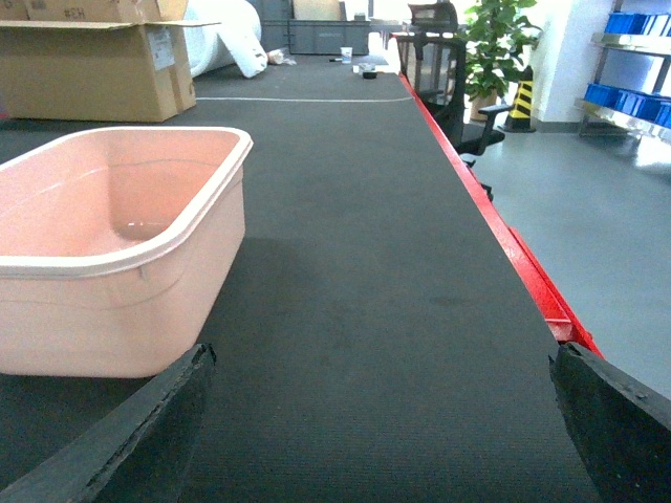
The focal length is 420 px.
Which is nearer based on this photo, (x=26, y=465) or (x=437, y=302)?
(x=26, y=465)

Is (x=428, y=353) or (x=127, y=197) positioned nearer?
(x=428, y=353)

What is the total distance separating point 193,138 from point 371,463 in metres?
0.435

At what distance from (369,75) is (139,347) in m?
1.935

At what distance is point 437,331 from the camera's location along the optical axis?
1.420 ft

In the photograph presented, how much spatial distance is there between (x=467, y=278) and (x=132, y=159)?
0.456 metres

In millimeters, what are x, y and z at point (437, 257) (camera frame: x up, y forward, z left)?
(6, 562, -127)

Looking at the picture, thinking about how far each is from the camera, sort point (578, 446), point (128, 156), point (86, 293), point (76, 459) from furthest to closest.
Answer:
point (128, 156) > point (86, 293) > point (578, 446) > point (76, 459)

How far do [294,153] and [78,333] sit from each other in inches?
28.10

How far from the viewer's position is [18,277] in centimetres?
27.4

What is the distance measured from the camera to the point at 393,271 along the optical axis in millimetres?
529

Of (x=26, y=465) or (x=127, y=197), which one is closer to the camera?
(x=26, y=465)

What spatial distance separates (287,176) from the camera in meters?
0.831

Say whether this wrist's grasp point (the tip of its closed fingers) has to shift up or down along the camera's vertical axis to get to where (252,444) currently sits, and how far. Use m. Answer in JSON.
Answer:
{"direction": "down", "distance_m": 0.120}

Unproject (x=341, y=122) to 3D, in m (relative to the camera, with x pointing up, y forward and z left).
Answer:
(0.403, 1.207, 0.004)

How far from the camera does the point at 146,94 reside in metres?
1.152

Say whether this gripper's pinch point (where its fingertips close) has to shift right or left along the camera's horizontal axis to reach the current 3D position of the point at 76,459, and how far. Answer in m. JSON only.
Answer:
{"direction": "left", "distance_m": 0.052}

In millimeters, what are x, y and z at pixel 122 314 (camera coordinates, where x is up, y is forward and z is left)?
(-39, 308, 162)

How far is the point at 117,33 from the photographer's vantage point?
42.02 inches

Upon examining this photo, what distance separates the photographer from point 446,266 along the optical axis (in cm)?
54.0

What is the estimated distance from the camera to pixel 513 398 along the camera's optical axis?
361mm

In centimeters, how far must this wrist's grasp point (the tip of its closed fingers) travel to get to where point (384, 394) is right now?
28.1

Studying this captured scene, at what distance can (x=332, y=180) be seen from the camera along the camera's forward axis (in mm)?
810

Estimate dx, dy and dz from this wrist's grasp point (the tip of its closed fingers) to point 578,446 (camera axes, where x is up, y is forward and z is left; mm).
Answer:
(-18, -10, -42)

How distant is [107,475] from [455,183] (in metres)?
0.799

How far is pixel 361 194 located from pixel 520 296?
0.355m

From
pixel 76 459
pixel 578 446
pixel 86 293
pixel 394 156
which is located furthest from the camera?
pixel 394 156
